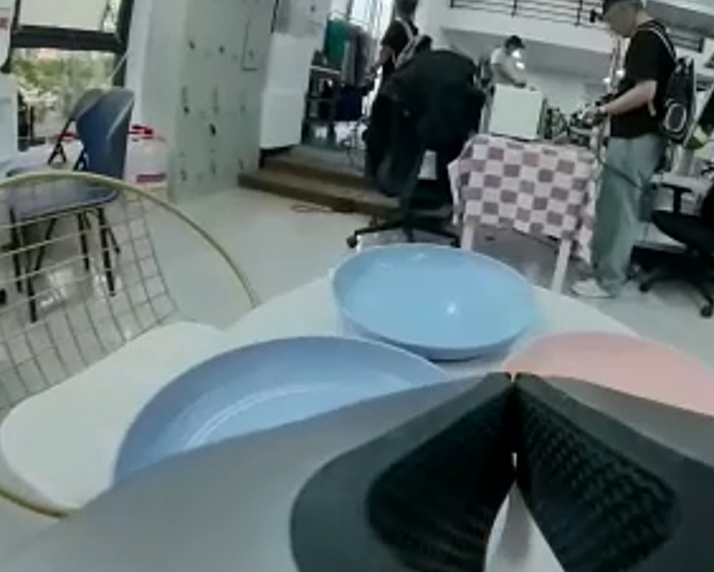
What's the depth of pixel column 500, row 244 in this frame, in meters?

2.413 m

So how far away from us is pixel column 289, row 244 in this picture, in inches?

88.8 in

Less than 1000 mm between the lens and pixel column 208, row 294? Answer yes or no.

No

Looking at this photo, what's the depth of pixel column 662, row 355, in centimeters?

31.6 cm

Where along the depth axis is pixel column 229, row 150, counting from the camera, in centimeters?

296.5 cm

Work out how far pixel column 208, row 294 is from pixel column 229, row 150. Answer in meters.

1.641 m

